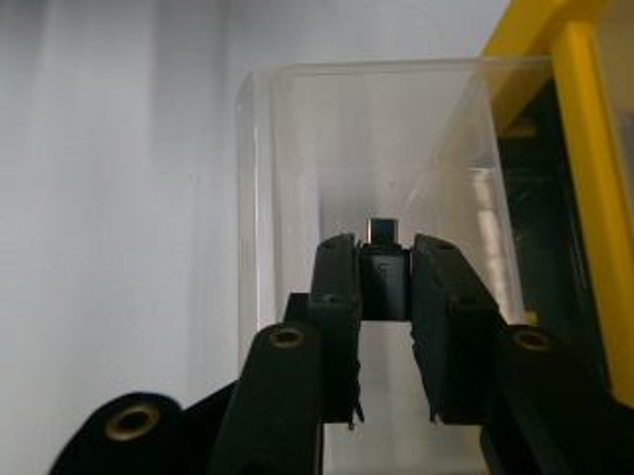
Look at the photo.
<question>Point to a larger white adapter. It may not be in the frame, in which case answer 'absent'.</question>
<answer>absent</answer>
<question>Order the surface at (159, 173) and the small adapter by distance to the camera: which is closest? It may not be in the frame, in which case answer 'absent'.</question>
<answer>the small adapter</answer>
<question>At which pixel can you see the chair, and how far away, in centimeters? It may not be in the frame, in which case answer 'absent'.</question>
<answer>absent</answer>
